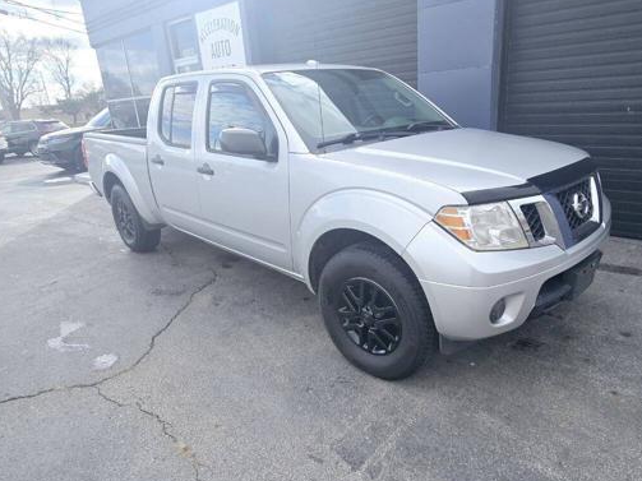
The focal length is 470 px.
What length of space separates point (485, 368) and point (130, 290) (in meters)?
3.41

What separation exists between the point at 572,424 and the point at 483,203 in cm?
125

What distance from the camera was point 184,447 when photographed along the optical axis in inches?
96.9

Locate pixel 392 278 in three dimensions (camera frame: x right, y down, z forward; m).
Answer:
(0.39, 0.21, 2.49)

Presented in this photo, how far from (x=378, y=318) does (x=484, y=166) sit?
40.8 inches

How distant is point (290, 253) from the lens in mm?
3245

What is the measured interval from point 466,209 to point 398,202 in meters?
0.37

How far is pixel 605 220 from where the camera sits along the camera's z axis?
283 centimetres

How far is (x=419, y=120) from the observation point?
12.0 feet

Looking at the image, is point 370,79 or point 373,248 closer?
point 373,248

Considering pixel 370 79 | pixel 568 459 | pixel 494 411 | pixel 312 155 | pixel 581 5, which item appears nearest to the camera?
pixel 568 459

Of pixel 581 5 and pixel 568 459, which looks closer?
pixel 568 459

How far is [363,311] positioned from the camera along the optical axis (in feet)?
9.08

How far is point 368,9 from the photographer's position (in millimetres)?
6947

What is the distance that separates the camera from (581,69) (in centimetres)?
491

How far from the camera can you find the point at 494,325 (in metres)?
2.29

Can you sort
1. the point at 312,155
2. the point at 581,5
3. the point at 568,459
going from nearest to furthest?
the point at 568,459, the point at 312,155, the point at 581,5

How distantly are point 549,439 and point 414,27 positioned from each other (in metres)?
5.74

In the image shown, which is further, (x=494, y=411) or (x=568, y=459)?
(x=494, y=411)

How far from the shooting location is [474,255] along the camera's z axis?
220cm

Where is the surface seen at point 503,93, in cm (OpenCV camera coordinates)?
(223, -178, 561)

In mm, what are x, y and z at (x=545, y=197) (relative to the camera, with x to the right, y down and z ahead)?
(1176, -226, 2380)

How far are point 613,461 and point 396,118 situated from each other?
8.53 feet
